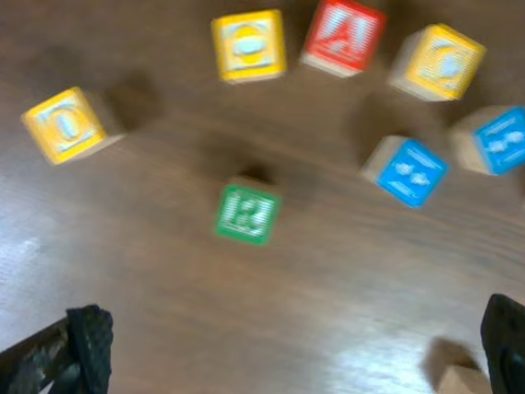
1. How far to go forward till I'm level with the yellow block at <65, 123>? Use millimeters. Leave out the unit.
113
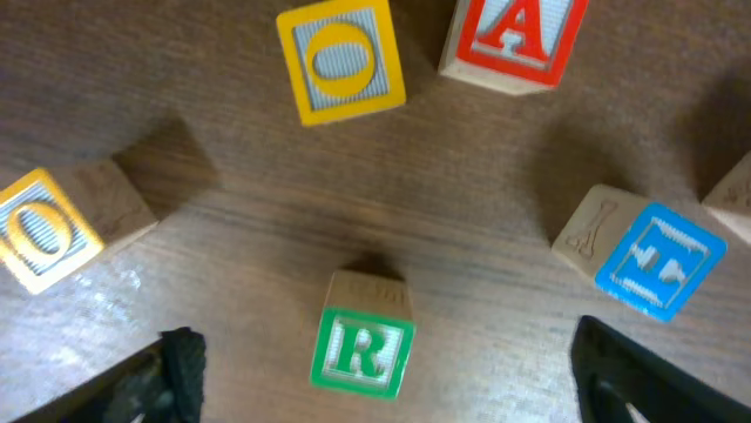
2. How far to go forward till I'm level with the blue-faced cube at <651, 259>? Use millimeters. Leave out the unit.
26
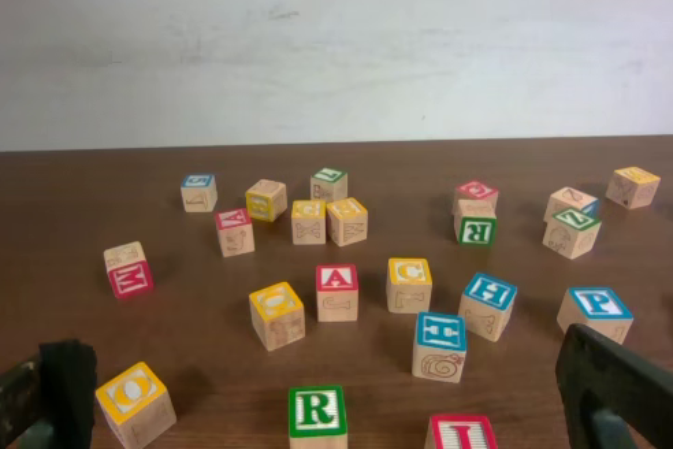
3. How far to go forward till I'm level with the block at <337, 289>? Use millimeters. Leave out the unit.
188
